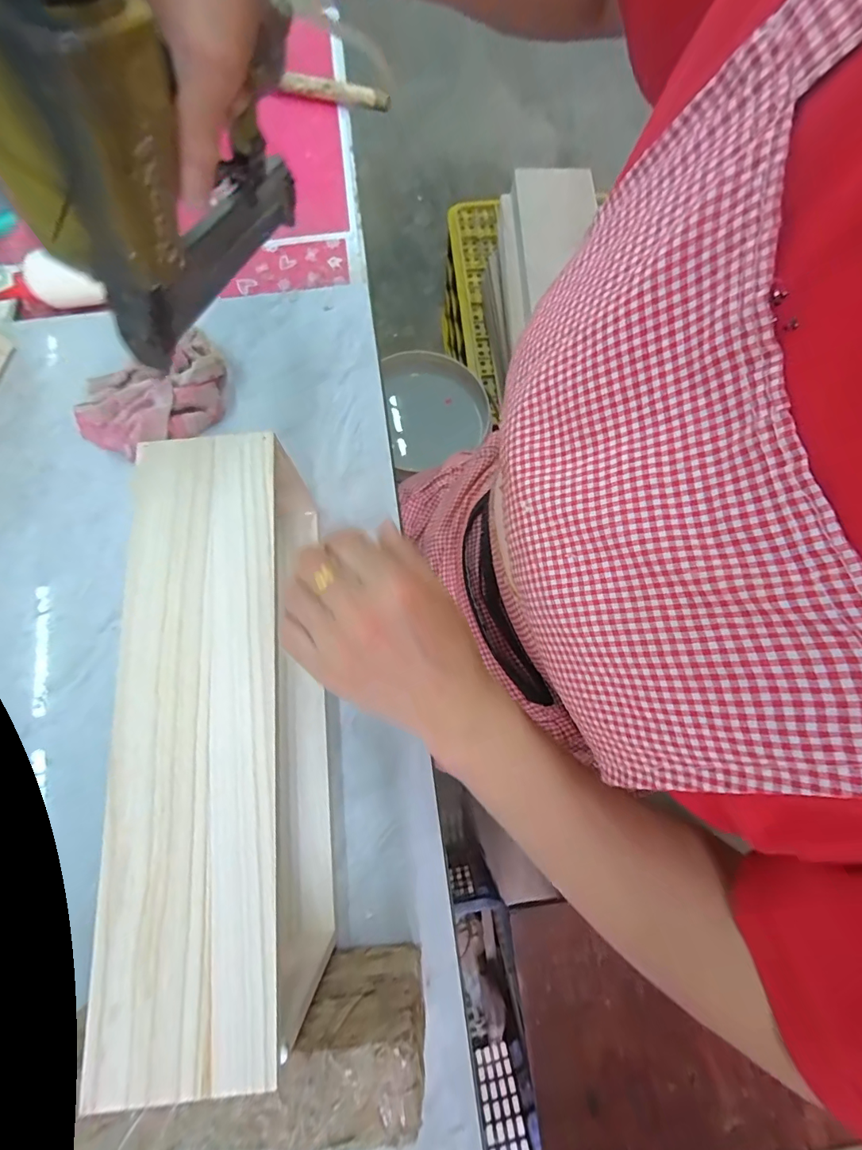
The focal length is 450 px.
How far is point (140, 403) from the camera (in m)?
0.412
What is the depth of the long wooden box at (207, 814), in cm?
30.5
